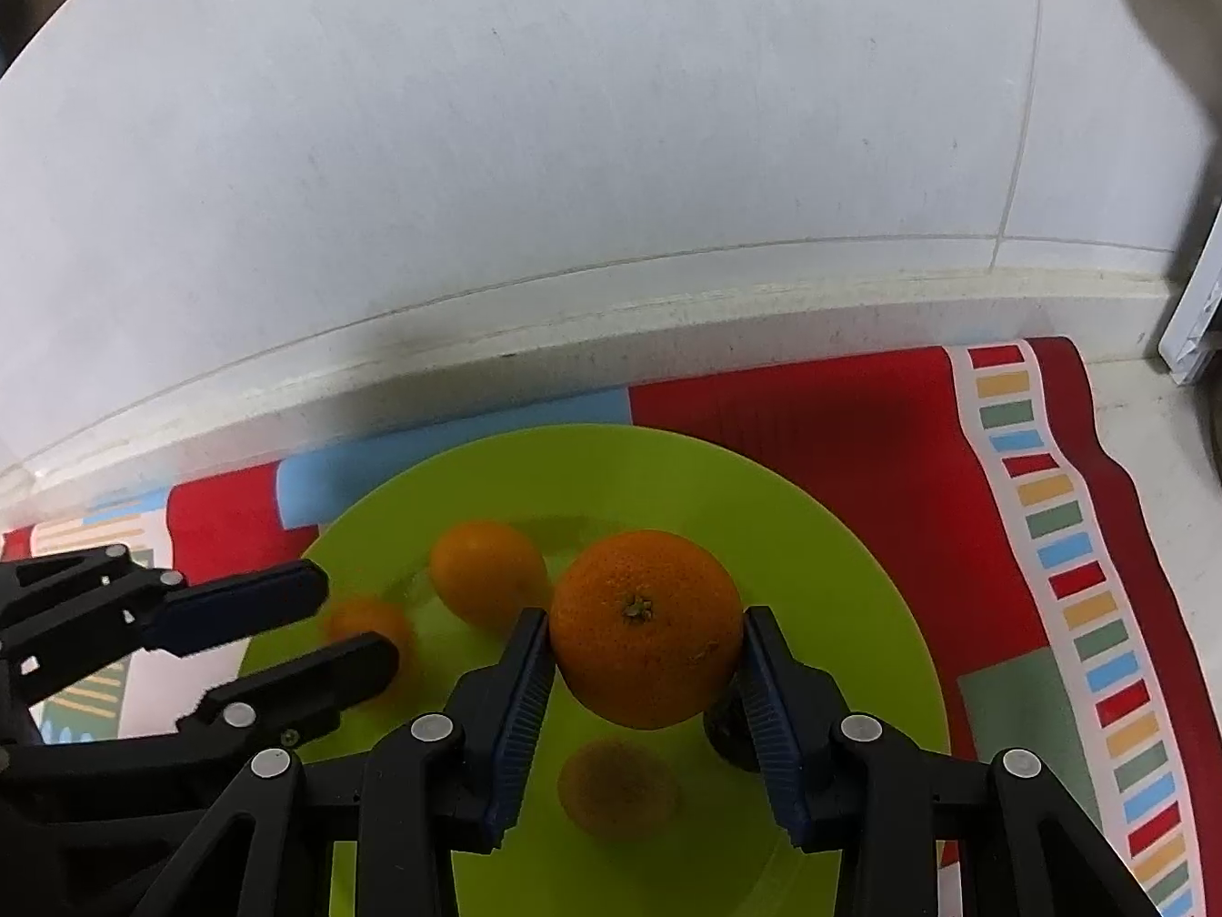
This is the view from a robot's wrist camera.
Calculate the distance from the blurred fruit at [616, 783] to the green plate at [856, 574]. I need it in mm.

Straight line: 86 mm.

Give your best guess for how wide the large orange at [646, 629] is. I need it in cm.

Just about 3.8 cm.

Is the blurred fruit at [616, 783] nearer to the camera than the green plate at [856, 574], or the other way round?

The blurred fruit is closest.

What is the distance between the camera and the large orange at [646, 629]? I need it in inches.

That's 3.9 in.

